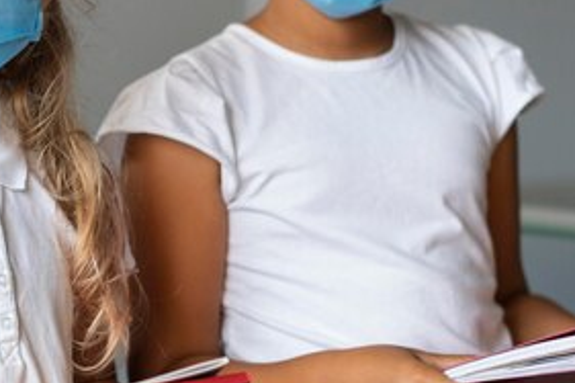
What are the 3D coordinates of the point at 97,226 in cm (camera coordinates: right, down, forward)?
(-15, 3, 142)

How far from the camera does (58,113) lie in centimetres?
146

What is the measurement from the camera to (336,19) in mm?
1710

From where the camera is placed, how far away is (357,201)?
5.42ft

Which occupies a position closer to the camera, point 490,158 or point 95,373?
point 95,373

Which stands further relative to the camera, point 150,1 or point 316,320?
point 150,1

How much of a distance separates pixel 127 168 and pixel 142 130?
0.16 feet

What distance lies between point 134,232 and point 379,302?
23 centimetres

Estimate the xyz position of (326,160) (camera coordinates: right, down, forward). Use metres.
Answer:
(0.03, -0.03, 1.65)

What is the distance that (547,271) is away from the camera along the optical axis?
541 centimetres

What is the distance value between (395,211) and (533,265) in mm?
3787

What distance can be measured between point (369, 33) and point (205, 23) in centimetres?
226

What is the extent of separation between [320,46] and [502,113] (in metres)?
0.20

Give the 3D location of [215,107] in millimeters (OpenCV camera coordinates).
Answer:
(-63, -74, 1612)

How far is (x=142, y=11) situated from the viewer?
12.5 feet

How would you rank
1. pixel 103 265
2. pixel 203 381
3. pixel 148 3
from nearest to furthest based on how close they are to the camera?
pixel 203 381
pixel 103 265
pixel 148 3

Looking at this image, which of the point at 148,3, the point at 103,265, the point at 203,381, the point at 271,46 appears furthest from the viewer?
the point at 148,3

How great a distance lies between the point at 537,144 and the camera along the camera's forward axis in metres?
5.31

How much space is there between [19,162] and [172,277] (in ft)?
0.78

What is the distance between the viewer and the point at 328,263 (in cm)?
163

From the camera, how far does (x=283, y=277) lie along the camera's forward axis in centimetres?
163

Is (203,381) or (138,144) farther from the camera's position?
(138,144)

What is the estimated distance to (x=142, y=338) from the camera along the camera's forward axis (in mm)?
1608
